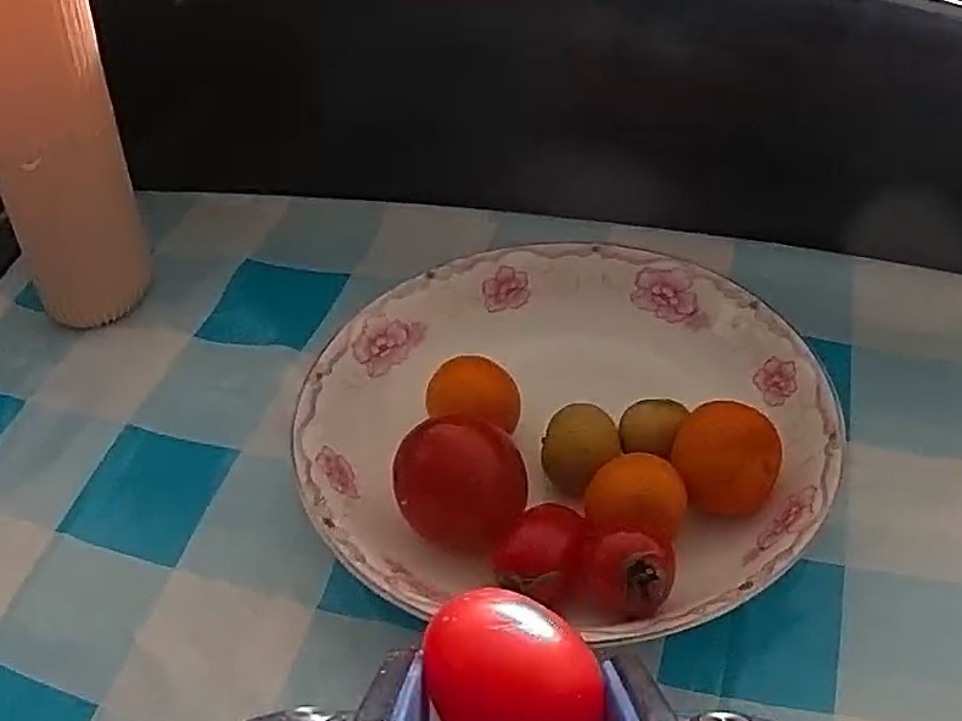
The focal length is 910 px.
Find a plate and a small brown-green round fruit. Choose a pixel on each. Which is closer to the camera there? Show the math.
Plate: at (608, 325), depth ≈ 35.8 cm
Small brown-green round fruit: at (580, 435), depth ≈ 29.9 cm
Compare the depths: 29.9 < 35.8
Answer: small brown-green round fruit
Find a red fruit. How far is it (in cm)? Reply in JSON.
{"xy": [513, 682], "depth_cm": 13.0}
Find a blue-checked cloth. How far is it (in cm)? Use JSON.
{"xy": [60, 534], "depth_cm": 31.4}
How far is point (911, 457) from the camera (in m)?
0.320
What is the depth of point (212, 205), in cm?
45.7
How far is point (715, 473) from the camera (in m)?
0.281
